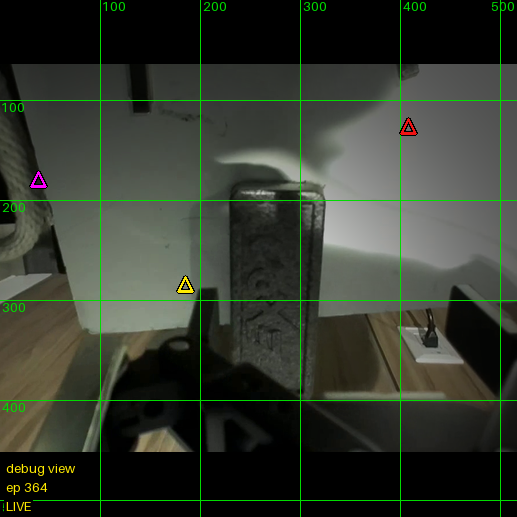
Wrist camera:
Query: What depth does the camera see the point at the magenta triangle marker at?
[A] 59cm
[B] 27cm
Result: B
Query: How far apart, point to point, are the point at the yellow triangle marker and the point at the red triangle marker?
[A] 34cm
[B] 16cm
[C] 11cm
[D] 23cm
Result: B
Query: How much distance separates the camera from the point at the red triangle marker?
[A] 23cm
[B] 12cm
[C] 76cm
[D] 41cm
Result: A
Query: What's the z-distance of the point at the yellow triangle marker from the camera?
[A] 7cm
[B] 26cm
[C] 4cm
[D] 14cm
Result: B
